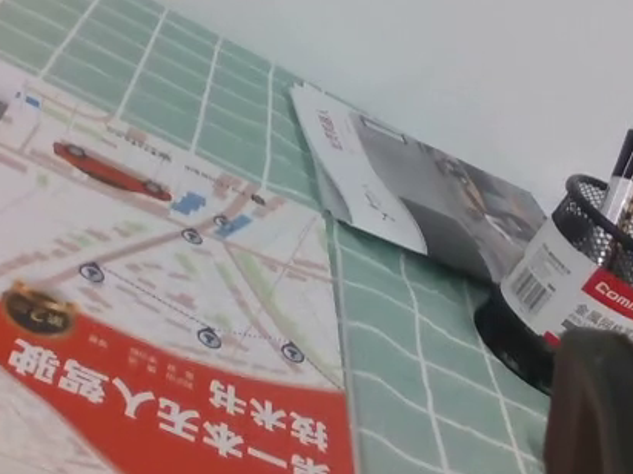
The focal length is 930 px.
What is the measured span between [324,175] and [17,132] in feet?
0.802

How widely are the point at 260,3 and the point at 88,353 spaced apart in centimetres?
48.8

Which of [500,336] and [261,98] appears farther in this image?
[261,98]

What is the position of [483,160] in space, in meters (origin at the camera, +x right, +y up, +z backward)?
(0.144, 0.067, -0.811)

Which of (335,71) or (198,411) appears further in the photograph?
(335,71)

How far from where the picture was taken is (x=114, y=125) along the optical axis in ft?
1.620

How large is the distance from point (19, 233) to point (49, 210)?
0.093 feet

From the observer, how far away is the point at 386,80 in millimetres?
777

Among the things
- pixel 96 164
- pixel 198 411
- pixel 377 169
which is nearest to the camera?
pixel 198 411

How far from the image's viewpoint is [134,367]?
0.336m

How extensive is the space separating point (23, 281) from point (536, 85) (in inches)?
21.33

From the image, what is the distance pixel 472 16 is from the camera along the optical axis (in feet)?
2.456

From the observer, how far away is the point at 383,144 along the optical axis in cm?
74.0

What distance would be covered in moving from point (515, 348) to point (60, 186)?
27.1 cm

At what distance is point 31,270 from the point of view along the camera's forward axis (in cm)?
35.1

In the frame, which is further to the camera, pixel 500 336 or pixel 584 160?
pixel 584 160

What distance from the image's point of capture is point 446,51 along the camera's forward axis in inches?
30.07

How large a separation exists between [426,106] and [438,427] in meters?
0.398

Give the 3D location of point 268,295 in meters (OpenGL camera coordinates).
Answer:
(-0.023, -0.027, -0.434)

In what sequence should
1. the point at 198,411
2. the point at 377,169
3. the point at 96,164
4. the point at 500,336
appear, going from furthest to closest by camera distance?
1. the point at 377,169
2. the point at 500,336
3. the point at 96,164
4. the point at 198,411

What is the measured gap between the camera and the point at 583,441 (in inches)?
4.22

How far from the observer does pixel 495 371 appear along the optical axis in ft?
1.725

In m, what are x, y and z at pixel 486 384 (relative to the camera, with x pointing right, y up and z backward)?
(0.090, -0.079, -0.507)
